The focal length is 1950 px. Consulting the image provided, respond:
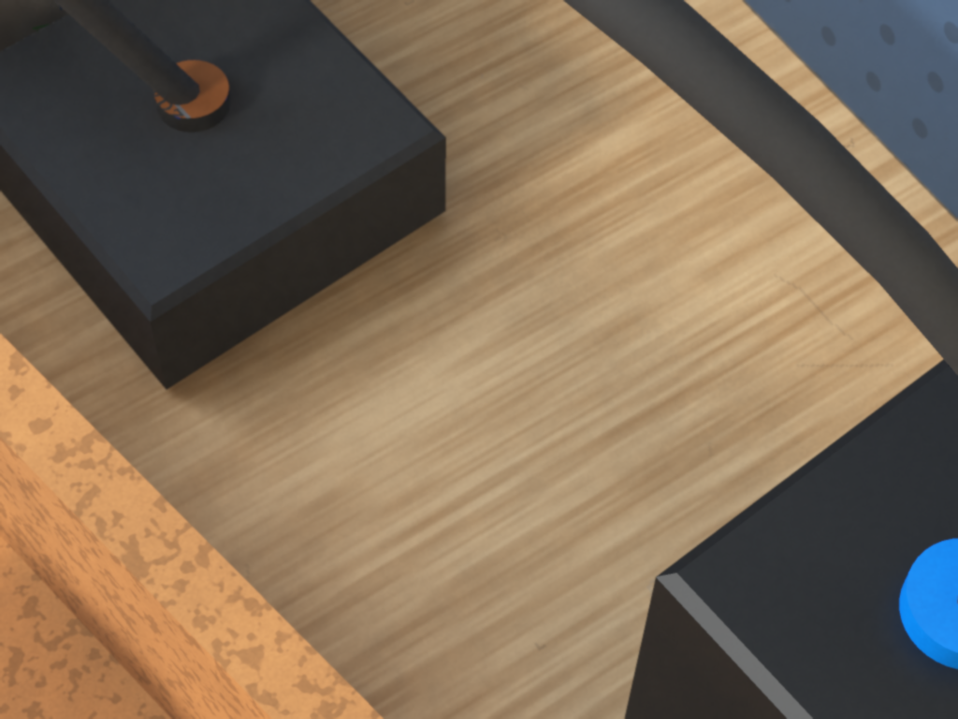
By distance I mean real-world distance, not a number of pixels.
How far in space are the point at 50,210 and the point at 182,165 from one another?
0.030m

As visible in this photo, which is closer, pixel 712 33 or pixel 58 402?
pixel 712 33

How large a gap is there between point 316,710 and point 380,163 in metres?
0.150

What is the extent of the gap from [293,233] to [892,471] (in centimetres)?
17.2

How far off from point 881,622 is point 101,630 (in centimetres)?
17.4

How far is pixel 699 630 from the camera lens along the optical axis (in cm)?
27.7

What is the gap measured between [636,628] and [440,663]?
4.2 centimetres

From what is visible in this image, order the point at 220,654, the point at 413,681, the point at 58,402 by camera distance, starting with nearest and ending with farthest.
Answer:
the point at 220,654, the point at 58,402, the point at 413,681

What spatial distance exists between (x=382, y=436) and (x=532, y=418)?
0.110 feet

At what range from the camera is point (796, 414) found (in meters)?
0.432

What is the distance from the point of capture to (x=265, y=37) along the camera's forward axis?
0.445 metres

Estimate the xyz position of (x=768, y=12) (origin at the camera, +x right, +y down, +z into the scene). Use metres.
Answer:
(0.089, -0.107, 0.599)

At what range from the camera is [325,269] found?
1.440 ft

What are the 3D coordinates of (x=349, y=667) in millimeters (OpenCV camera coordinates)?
(-27, 63, 399)

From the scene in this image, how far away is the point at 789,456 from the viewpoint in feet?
1.400

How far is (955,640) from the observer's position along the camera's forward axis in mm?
268

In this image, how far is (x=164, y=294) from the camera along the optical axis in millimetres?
408

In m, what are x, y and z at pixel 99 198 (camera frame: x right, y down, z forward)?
(-0.082, -0.035, 0.420)

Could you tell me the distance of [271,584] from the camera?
408 mm

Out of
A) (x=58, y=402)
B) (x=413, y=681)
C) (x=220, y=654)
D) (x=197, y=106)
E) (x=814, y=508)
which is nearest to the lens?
(x=814, y=508)

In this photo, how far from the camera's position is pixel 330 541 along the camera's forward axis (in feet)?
1.358

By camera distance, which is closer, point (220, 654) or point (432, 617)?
point (220, 654)

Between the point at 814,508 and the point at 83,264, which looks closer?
the point at 814,508
